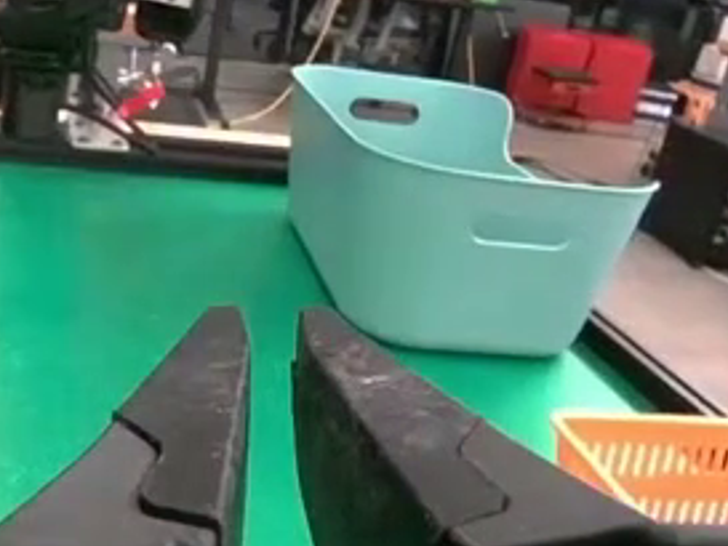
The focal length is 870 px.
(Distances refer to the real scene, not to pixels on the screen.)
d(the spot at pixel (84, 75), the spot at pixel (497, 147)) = 35 centimeters
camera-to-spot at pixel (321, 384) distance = 9 centimeters
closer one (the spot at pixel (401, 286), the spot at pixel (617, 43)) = The spot at pixel (401, 286)
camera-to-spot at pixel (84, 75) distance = 71 centimeters
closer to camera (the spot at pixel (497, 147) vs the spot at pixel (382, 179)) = The spot at pixel (382, 179)
